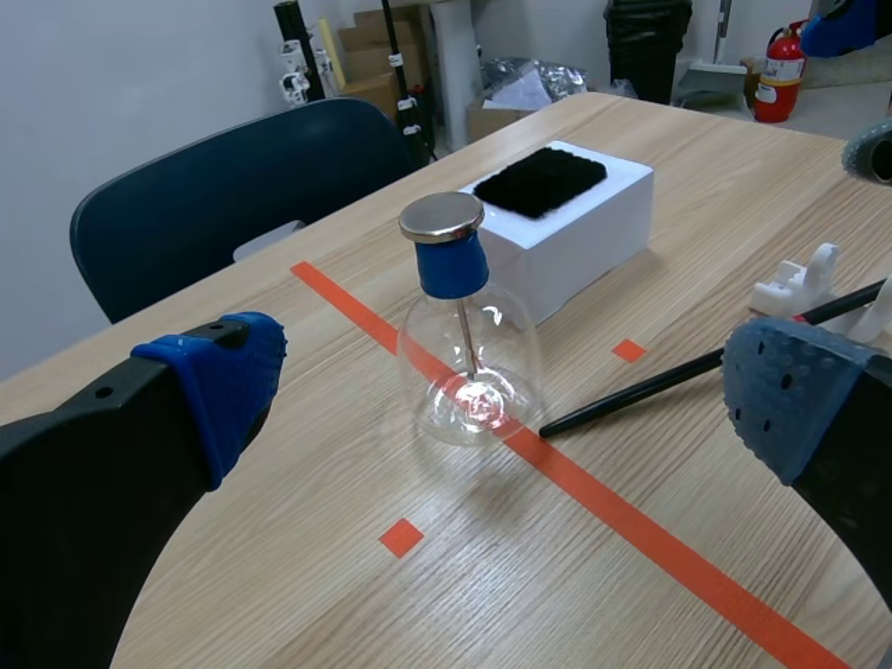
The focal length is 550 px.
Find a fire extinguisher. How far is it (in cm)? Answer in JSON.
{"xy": [789, 68], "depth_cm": 225.2}
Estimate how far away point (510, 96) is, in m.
2.15
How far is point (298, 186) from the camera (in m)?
0.73
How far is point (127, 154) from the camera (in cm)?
153.3
